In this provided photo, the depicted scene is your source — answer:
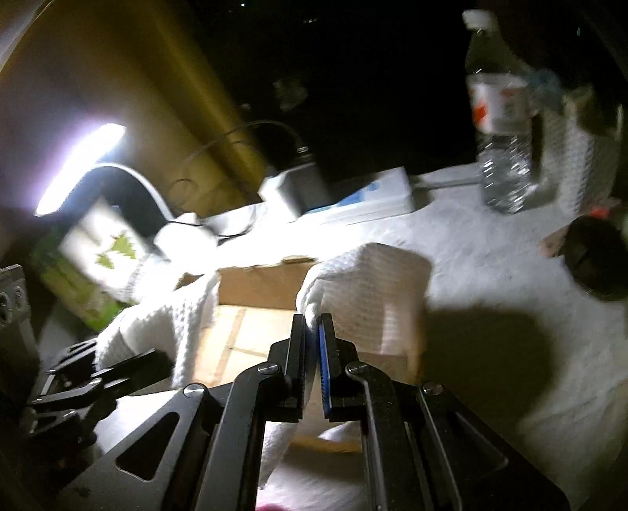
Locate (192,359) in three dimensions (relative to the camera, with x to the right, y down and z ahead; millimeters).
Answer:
(-63, 55, 109)

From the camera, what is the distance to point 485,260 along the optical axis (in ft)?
0.647

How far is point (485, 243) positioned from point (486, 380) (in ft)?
0.464

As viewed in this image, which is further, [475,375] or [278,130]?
[278,130]

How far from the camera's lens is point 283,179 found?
29.2 cm

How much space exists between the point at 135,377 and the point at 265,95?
1.658ft

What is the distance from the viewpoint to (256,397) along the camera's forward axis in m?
0.064

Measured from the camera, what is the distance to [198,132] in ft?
1.424

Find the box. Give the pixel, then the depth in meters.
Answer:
(258,283), 0.233 meters

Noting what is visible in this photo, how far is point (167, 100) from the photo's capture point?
0.357m

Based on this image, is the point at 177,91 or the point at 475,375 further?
the point at 177,91

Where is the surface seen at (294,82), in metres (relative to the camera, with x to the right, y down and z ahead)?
(-0.031, -0.338, 0.381)

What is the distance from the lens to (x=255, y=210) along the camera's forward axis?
0.419 meters

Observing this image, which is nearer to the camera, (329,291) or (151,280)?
(329,291)

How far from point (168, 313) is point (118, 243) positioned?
34.7 cm

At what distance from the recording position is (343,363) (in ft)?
0.282

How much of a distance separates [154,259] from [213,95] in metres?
0.344

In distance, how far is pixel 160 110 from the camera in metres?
0.357
